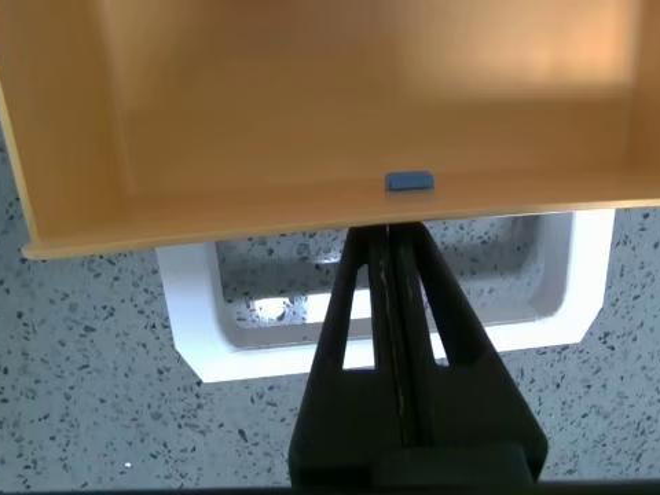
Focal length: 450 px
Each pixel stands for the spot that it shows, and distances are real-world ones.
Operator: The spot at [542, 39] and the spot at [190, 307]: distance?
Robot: About 146 mm.
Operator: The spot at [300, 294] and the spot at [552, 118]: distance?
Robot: About 113 mm.
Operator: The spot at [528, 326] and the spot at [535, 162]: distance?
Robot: About 60 mm.
